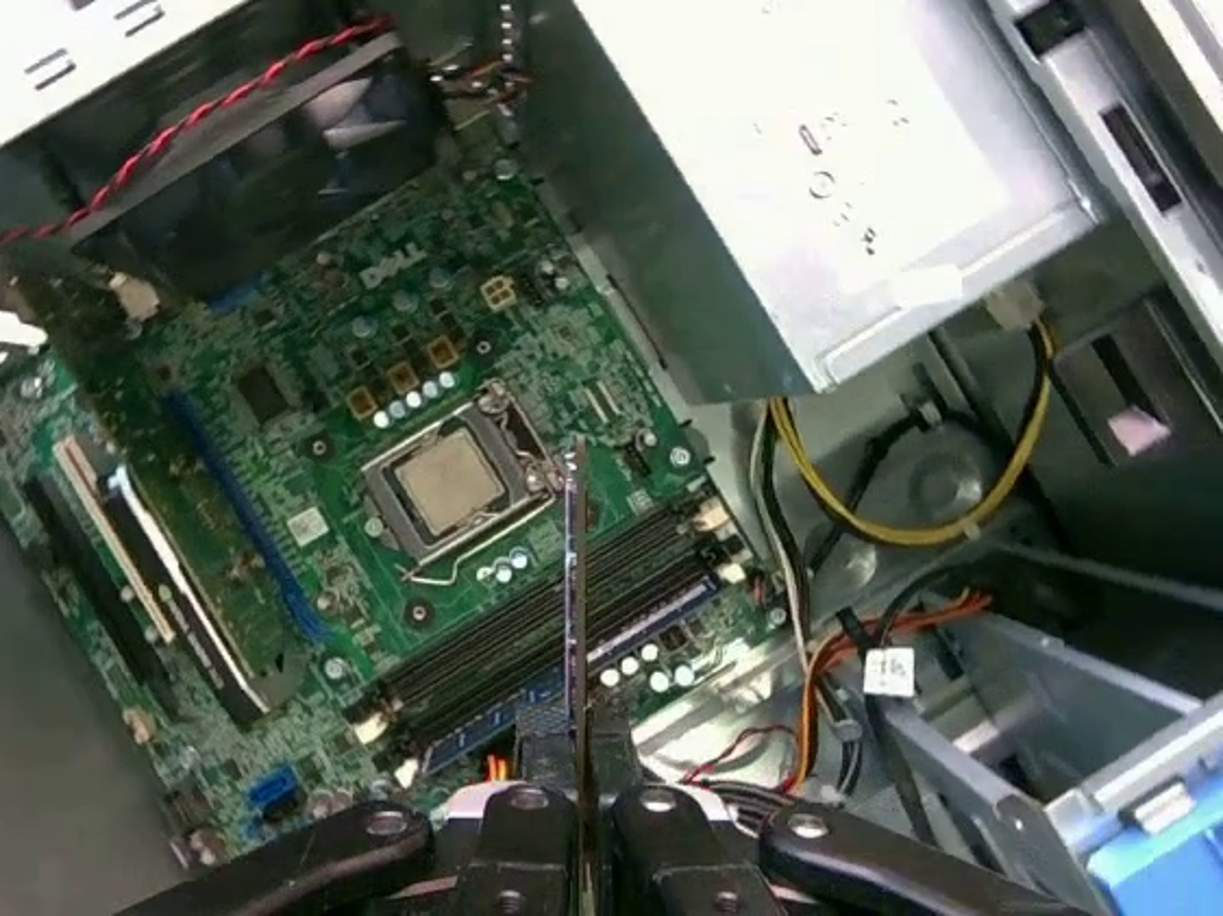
Query: Is a finger opening of 30 mm too small for the CPU socket?
Result: Yes
Query: Pretend the robot grabs the CPU socket and brings it to the motherboard located at (277, 492). Does the gripper carry it left or right in the frame?
Result: Left
